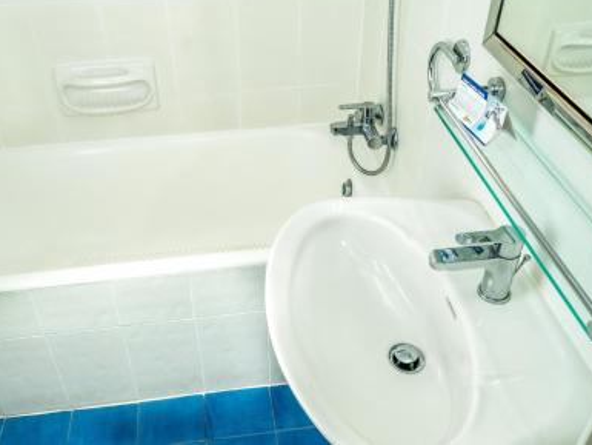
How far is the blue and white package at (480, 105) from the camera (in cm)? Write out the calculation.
Opposite edges: (504, 83), (476, 139)
Actual size ~ 10.2 cm
Apparent size = sqrt((504 - 476)**2 + (139 - 83)**2) = 63 px
Focal length ~ 570 px
Depth = focal length * actual size / apparent size = 570 * 10.2 / 63 = 92.3 cm
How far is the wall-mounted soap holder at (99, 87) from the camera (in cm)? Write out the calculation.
Opposite edges: (57, 90), (156, 84)
Actual size ~ 32.2 cm
Apparent size = sqrt((156 - 57)**2 + (90 - 84)**2) = 99 px
Depth = focal length * actual size / apparent size = 570 * 32.2 / 99 = 185.4 cm
